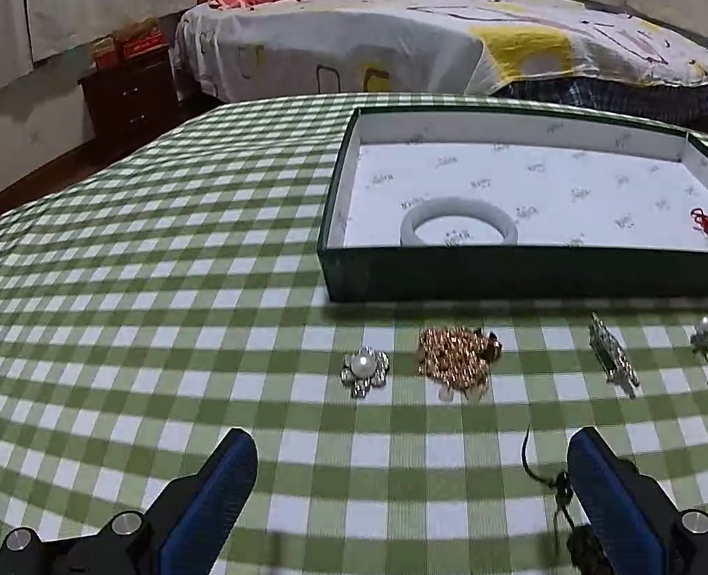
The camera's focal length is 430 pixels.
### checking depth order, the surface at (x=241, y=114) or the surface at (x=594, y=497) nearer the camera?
the surface at (x=594, y=497)

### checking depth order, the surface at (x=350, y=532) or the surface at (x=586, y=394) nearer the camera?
the surface at (x=350, y=532)

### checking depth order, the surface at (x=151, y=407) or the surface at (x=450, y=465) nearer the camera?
the surface at (x=450, y=465)

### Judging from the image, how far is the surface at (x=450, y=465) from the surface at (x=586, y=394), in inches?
2.7 in

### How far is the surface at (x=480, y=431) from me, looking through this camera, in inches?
6.2 in

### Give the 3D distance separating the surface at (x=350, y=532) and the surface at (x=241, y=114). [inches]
21.1 in

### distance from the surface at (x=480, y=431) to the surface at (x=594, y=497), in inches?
3.0 in

